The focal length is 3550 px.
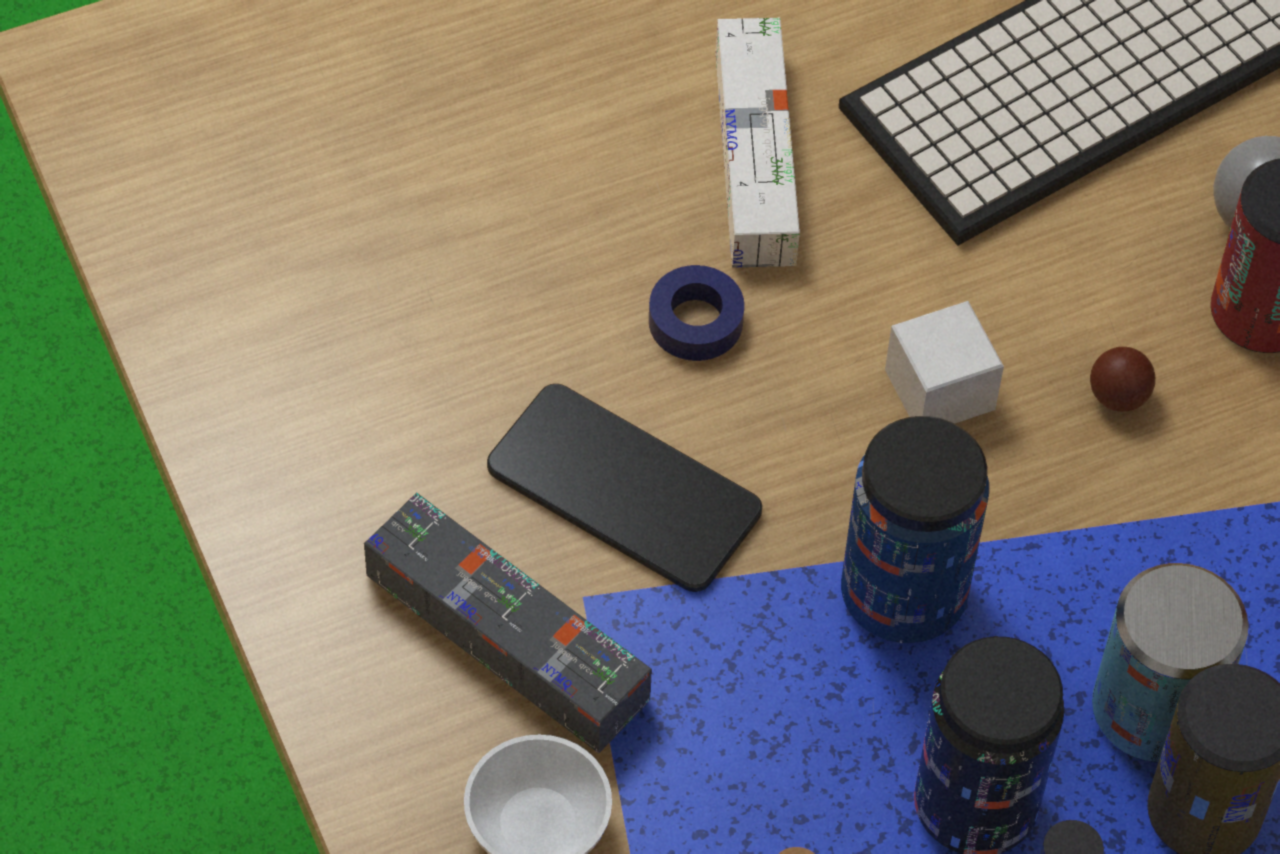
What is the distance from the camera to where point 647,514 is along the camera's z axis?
6.961 feet

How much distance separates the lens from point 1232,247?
7.052 feet

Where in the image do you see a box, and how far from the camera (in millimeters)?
(756, 143), 2236 millimeters

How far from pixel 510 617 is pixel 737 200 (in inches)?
12.98

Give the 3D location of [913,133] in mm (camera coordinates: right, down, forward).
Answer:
(175, -188, 2268)

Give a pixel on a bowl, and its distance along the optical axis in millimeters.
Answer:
(537, 798), 2025 millimeters

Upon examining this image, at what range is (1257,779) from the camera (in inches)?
75.90

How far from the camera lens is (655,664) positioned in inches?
81.77

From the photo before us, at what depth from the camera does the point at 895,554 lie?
200.1 centimetres

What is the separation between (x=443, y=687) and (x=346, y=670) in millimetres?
58

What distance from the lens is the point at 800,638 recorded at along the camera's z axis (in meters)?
2.09

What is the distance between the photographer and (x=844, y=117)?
2.29 metres

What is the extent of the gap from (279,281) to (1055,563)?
0.51 metres

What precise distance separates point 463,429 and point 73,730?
99.8 cm

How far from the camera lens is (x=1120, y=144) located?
2272 mm

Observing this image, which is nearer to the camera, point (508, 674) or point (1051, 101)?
point (508, 674)

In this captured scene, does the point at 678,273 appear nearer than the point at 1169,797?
No

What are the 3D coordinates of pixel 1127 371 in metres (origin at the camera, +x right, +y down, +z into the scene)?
(0.295, -0.034, 2.148)
